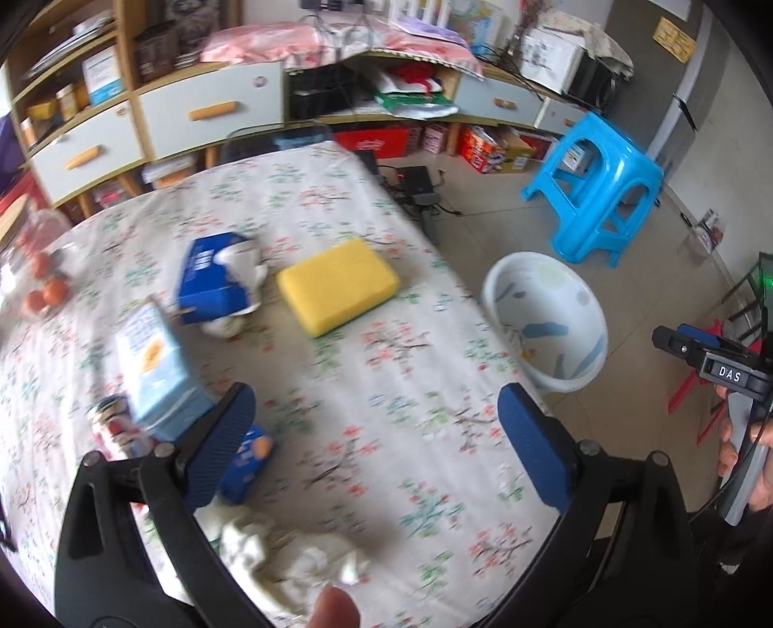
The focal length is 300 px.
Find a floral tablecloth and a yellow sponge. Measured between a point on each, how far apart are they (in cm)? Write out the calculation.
Floral tablecloth: pixel (338, 377), depth ≈ 22.9 cm
Yellow sponge: pixel (338, 285), depth ≈ 23.9 cm
Difference in the image plane ≈ 7.3 cm
Depth difference = 23.9 - 22.9 = 1.0 cm
Total distance = √(difference in the image plane² + depth difference²) = √(7.3² + 1.0²) = 7.4 cm
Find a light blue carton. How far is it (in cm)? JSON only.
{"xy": [155, 367], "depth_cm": 15.4}
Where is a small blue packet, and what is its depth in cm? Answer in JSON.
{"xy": [251, 459], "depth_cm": 16.3}
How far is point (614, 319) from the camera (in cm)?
74.7
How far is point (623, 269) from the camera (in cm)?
90.1
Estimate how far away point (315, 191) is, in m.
0.34
